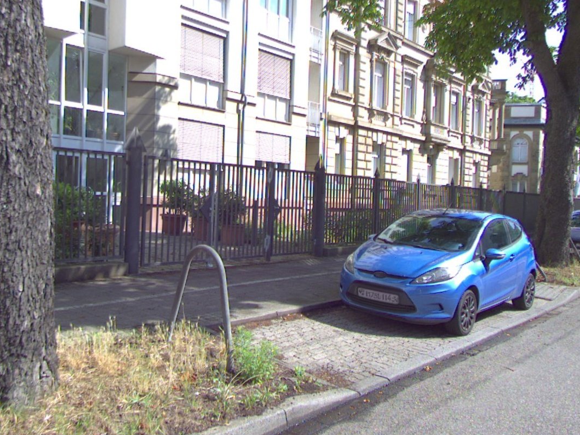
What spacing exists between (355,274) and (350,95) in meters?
18.5

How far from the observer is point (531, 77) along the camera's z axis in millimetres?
12321

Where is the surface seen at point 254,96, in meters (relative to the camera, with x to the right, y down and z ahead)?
(-1.32, -4.22, 19.57)

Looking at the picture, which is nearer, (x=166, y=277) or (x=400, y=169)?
(x=166, y=277)

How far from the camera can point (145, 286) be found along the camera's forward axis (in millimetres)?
7717

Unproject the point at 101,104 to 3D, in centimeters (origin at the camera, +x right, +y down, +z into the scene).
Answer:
(-554, -321, 1522)

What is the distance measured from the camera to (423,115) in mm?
30466

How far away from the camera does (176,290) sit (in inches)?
298

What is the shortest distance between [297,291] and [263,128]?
1268 cm

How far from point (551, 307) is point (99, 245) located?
7271 mm

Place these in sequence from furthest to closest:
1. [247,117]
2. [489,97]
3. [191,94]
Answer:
[489,97], [247,117], [191,94]

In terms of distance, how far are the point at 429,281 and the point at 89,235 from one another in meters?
5.21

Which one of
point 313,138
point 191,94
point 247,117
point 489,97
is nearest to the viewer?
point 191,94

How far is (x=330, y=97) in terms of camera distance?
23554mm

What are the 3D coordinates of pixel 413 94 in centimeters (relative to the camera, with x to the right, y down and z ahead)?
(641, -629, 2983)

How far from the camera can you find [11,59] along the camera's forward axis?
10.0 feet

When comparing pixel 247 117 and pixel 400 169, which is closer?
pixel 247 117

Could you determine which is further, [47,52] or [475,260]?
[475,260]

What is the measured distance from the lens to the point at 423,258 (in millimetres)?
7034

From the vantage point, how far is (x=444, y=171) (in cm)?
3281

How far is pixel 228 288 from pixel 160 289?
1.05 m

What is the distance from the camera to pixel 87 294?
694 centimetres

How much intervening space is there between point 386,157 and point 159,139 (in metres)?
13.9
